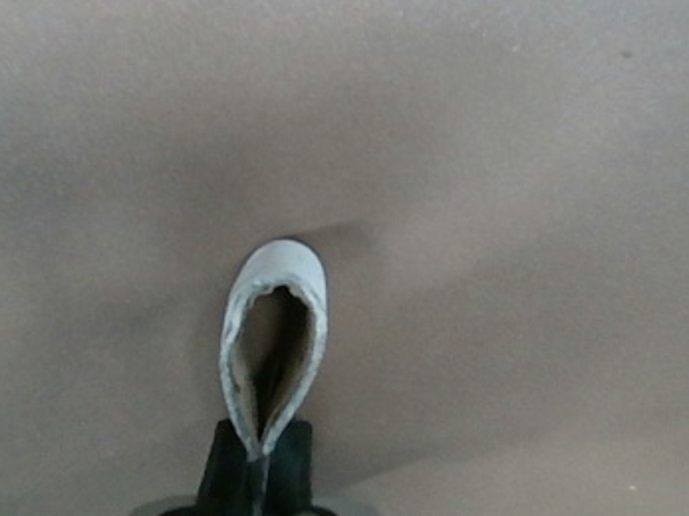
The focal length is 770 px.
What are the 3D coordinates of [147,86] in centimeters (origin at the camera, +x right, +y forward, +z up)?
(-3.7, 14.0, 3.2)

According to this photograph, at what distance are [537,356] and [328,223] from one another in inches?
2.03

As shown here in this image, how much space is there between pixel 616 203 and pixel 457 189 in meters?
0.03

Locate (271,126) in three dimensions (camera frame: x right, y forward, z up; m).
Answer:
(-0.014, 0.143, 0.025)

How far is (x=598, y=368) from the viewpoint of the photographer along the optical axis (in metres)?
0.16

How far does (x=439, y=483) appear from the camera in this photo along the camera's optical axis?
17.1 centimetres

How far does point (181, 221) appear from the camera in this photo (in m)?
0.15

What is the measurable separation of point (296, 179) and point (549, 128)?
0.05m

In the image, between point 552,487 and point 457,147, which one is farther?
point 552,487

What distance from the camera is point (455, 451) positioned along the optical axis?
0.553ft

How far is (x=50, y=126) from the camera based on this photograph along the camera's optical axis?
5.56 inches

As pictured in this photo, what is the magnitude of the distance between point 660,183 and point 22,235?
12.5 cm

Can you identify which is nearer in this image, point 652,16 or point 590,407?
point 652,16

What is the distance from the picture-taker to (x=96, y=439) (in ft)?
0.54

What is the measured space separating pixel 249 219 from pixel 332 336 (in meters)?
0.03

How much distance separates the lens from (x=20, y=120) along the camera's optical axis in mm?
141

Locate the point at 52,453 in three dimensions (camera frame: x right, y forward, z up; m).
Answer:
(-0.062, 0.165, -0.041)

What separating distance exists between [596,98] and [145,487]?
12.3 centimetres

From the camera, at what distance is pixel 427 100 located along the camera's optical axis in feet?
0.47

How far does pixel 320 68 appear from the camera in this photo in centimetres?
14.0
